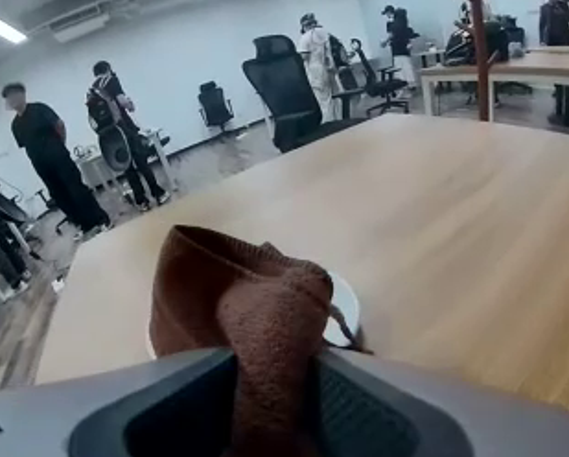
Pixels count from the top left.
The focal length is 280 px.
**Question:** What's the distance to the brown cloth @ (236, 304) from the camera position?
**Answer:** Depth: 4.2 in.

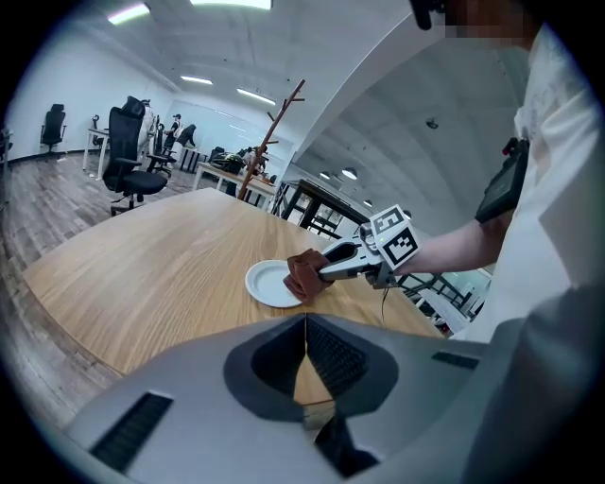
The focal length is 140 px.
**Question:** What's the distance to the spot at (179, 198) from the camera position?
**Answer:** Depth: 15.2 in.

